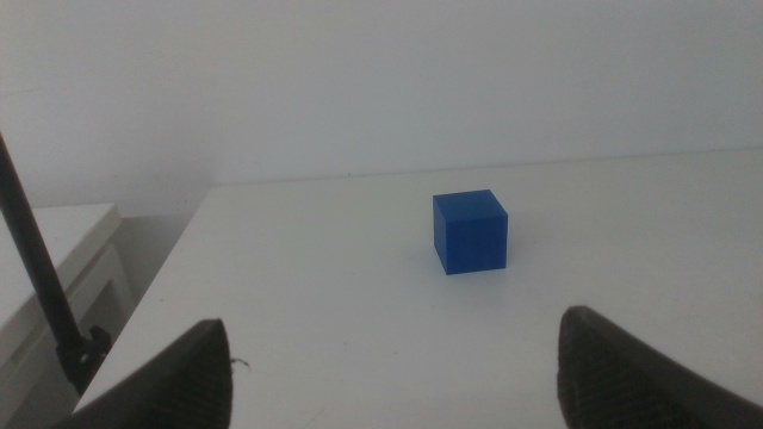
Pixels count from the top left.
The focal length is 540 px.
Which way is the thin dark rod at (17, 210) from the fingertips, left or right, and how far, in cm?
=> That's 28.0 cm left.
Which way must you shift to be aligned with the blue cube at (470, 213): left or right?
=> Right.
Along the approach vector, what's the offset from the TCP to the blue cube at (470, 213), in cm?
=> About 29.7 cm along the axis.
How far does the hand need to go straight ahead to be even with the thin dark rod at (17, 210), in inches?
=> 11.3 in ahead.
